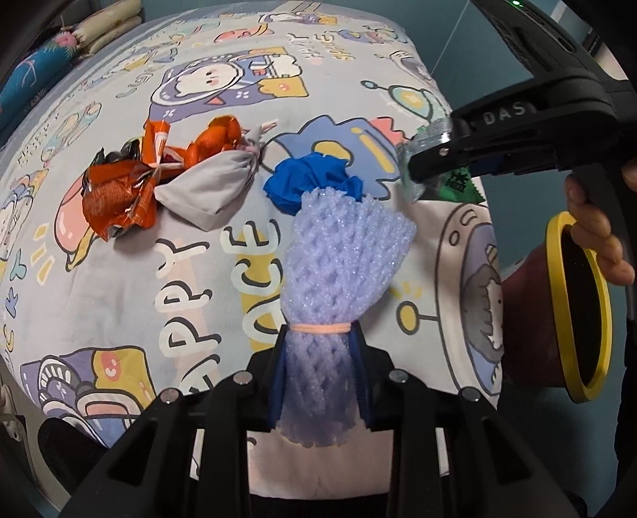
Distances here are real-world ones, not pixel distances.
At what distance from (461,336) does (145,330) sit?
0.872ft

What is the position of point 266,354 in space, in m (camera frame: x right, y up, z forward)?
(-0.021, -0.034, 0.095)

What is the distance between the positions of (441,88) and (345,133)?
134.9cm

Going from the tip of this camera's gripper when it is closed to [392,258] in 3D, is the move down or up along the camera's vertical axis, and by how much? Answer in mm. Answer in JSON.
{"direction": "up", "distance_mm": 41}

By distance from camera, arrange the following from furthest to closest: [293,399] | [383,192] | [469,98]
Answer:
[469,98]
[383,192]
[293,399]

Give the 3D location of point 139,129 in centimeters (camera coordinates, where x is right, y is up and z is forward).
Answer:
(-25.2, 20.0, 23.3)

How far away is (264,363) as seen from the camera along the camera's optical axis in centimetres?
8.9

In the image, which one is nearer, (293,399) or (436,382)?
(293,399)

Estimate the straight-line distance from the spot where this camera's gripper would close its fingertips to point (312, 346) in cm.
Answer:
3.0

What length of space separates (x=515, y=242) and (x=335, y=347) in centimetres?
72.9

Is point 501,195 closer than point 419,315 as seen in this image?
No

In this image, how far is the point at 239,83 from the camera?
284 millimetres

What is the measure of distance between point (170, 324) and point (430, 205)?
26.7 centimetres

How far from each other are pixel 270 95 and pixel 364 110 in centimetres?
13.4

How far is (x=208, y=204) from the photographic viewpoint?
0.176 meters

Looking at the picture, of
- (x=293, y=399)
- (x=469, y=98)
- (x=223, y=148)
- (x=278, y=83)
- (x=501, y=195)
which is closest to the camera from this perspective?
(x=293, y=399)

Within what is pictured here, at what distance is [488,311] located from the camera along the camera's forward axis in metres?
0.203

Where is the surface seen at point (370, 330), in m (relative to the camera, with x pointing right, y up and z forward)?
(0.039, -0.046, 0.180)

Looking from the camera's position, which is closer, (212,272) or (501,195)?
(212,272)

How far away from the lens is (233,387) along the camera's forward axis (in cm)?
7.0

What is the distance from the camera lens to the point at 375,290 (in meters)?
0.117

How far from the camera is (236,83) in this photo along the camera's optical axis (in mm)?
285

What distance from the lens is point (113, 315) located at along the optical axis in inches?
5.92

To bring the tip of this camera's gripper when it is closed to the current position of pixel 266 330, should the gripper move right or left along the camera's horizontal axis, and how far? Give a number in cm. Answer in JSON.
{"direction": "left", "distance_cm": 3.6}

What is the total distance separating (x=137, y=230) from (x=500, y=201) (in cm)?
89.8

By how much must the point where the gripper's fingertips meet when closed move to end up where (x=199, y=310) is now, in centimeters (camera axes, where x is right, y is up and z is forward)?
(-8.8, 0.6, 3.5)

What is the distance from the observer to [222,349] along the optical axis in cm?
15.7
